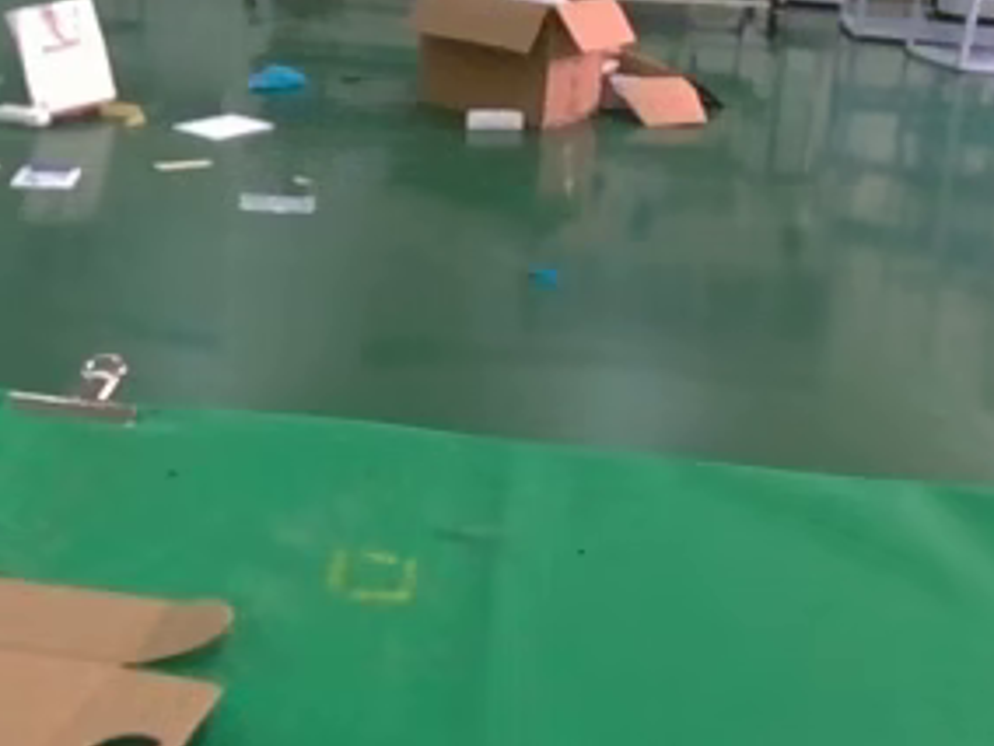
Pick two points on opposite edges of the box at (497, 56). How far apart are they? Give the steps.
Real size ~ 58.7 cm
Opposite edges: (421, 50), (602, 65)
Size in pixels = sqrt((602 - 421)**2 + (65 - 50)**2) = 182 px
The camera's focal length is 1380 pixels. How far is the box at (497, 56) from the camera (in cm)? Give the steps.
Depth = focal length * real size / size in pixels = 1380 * 58.7 / 182 = 445.1 cm
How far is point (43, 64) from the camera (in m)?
4.01
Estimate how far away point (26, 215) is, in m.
3.32
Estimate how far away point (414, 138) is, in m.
4.22
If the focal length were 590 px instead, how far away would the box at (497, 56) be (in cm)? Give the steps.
Depth = focal length * real size / size in pixels = 590 * 58.7 / 182 = 190.3 cm
